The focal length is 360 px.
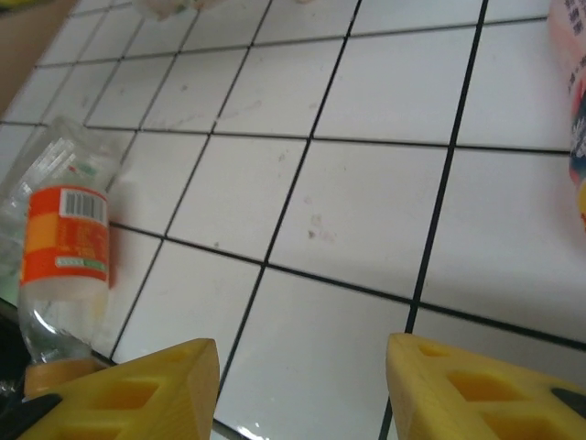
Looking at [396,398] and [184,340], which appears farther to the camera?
[184,340]

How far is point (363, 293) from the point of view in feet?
0.687

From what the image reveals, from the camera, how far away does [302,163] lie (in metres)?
0.265

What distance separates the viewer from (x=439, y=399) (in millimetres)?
61

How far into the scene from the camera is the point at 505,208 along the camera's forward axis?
196mm

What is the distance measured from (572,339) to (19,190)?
0.405 meters

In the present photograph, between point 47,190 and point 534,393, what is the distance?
1.058 ft

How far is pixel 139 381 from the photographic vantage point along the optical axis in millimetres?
70

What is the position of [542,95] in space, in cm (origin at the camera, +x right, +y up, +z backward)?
(14.8, 7.6, -21.2)

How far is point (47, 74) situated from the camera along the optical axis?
51.7cm

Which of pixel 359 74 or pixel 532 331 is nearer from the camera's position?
pixel 532 331

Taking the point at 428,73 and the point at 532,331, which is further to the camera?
the point at 428,73

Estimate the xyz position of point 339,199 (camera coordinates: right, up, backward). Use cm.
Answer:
(3.1, 1.6, -24.1)

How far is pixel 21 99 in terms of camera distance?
0.520 m

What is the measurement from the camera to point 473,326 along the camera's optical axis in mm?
181

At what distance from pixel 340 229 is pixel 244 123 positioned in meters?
0.137

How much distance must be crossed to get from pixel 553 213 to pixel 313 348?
0.147 m
